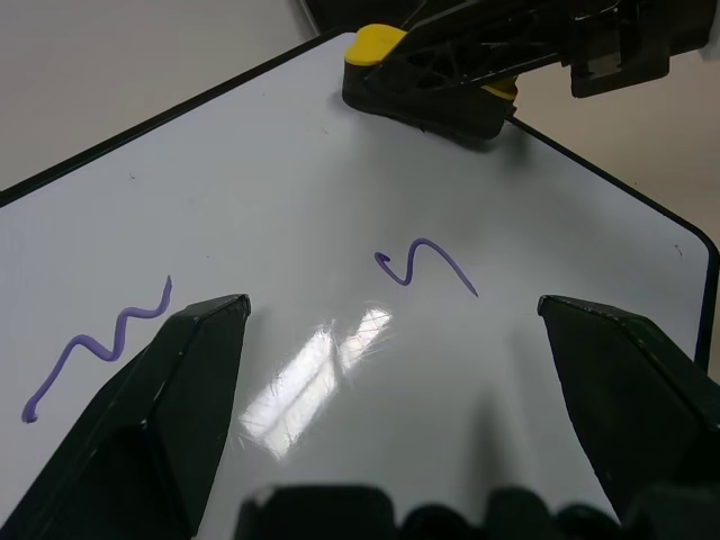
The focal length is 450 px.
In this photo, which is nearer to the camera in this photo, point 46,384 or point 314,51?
point 46,384

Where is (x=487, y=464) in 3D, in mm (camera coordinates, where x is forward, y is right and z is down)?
(111, 32, 48)

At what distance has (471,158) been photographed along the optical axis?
18.5cm

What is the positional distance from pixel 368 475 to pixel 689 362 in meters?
0.069

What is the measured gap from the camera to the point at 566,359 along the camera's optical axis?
0.305 ft

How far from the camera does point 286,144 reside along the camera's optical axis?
0.530 feet

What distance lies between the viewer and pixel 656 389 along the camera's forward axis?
6.5 centimetres

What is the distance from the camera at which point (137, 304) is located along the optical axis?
11.3cm

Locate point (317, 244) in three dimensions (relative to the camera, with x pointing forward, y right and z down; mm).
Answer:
(139, -13, -9)

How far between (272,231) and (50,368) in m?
0.067

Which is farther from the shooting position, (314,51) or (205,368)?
(314,51)

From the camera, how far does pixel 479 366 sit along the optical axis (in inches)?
4.99

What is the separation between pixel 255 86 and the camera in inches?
6.92

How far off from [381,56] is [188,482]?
14.9 cm

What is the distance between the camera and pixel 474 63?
0.144 m

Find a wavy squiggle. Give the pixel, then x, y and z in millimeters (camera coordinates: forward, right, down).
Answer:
(96,343), at (105, -63, 17)

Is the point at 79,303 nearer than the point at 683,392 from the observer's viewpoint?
No

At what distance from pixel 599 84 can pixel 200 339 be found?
5.43 inches
